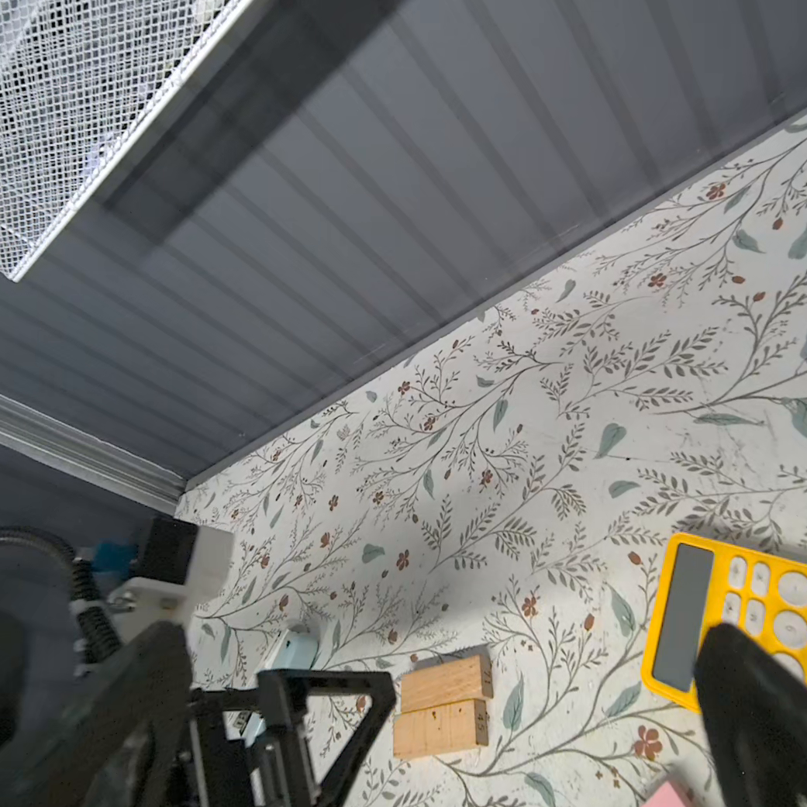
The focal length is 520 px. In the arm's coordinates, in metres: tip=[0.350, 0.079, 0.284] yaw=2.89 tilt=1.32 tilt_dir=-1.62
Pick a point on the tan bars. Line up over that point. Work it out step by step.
Tan bars: pixel (443, 704)
Spot straight below the gripper: (791, 803)
Error right in the picture ≈ -0.201 m
Error up in the picture ≈ 0.065 m
Picture right, in the arm's axes = (cos(yaw), sin(yaw)) = (cos(2.89), sin(2.89)) = (-0.969, 0.249)
Picture up, in the arm's axes = (-sin(yaw), cos(yaw)) = (-0.249, -0.969)
Move = error right × picture right + error up × picture up = -0.201 × (-0.969, 0.249) + 0.065 × (-0.249, -0.969) = (0.179, -0.113) m
New position = tip + move = (0.350, 0.079) + (0.179, -0.113) = (0.529, -0.034) m
Length of the move = √(0.179² + (-0.113)²) = 0.212 m
Lined up before the move (within 0.02 m)? 0.212 ≥ 0.02, so no
